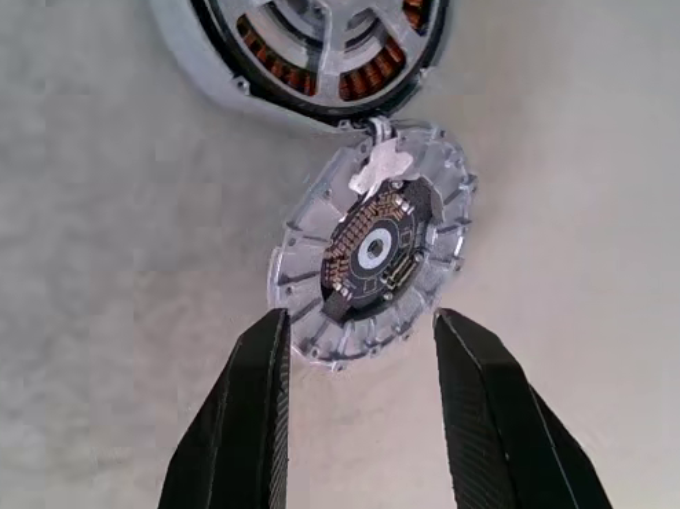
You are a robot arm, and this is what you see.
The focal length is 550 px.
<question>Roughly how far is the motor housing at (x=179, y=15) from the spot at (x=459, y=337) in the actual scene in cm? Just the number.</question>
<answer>8.8</answer>
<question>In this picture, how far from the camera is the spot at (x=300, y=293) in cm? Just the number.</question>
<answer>15.2</answer>
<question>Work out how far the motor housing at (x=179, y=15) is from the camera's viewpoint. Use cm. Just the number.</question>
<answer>11.5</answer>
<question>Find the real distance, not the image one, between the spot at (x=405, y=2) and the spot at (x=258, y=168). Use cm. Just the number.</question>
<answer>6.1</answer>
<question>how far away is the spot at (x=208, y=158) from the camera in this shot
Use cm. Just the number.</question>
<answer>14.3</answer>
